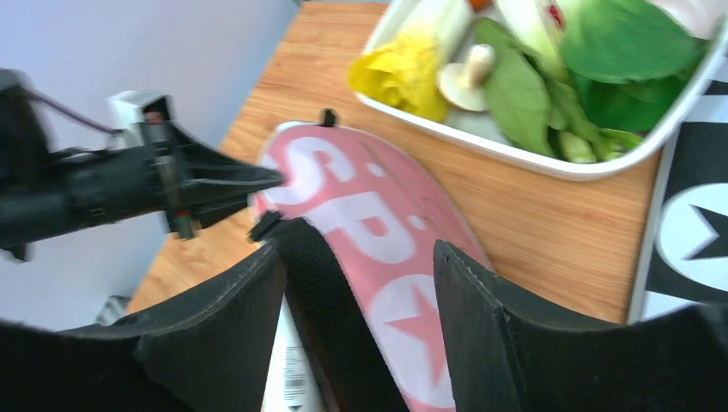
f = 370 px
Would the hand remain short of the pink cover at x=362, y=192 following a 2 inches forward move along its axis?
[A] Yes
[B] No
[A] Yes
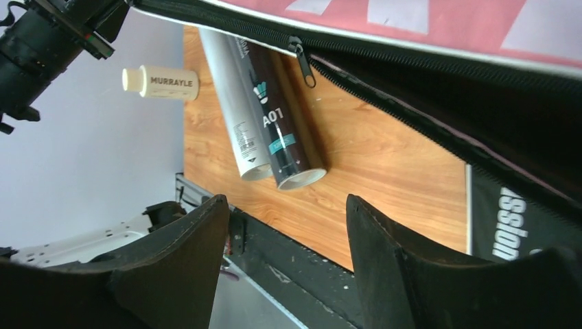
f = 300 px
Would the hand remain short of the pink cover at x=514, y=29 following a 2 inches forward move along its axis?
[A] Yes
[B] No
[B] No
